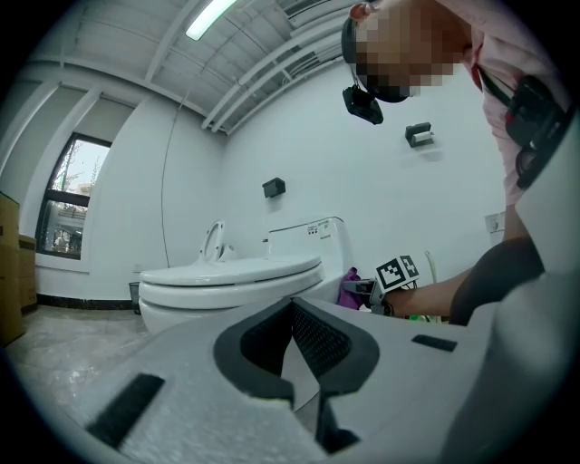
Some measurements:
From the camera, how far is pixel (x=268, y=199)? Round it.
It's 125 cm away.
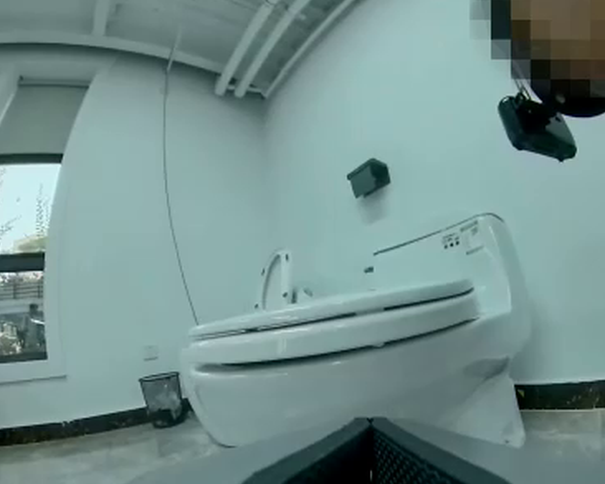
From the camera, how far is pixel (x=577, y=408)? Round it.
It's 34 cm away.
